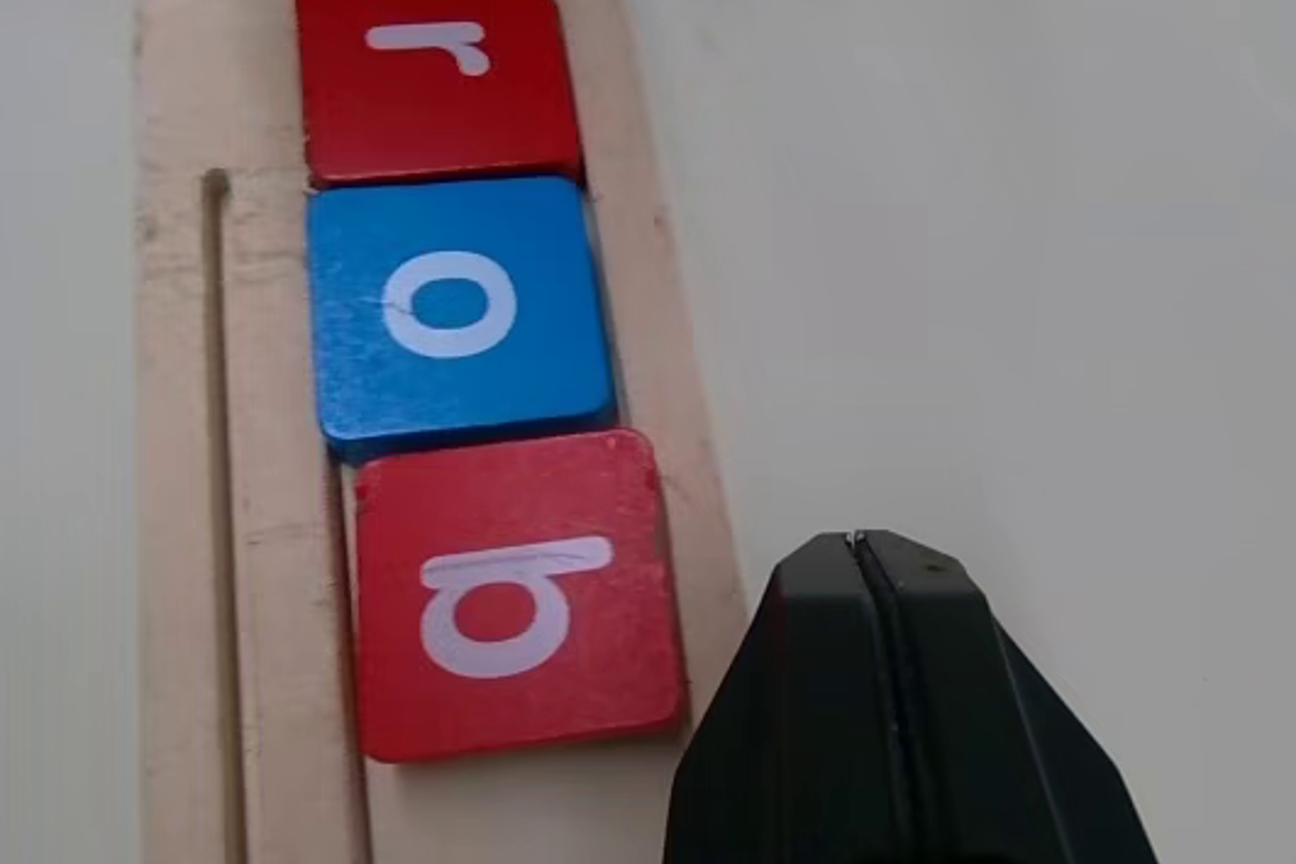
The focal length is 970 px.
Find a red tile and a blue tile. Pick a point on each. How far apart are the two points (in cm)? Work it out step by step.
Red tile: at (518, 628), depth ≈ 9.6 cm
Blue tile: at (455, 291), depth ≈ 10.6 cm
Gap in the image plane ≈ 3.7 cm
Depth gap = 10.6 - 9.6 = 1.0 cm
Distance = √(gap in the image plane² + depth gap²) = √(3.7² + 1.0²) = 3.8 cm
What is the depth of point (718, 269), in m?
0.124
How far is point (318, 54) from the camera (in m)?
0.112
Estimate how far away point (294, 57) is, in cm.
11.6
